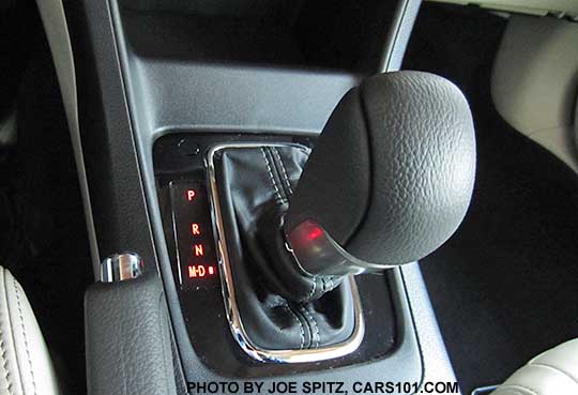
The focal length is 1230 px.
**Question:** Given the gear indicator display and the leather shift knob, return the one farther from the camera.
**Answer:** the gear indicator display

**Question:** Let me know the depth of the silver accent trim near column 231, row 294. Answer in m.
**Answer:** roughly 0.66 m

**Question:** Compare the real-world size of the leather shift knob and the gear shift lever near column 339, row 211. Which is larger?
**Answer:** the gear shift lever

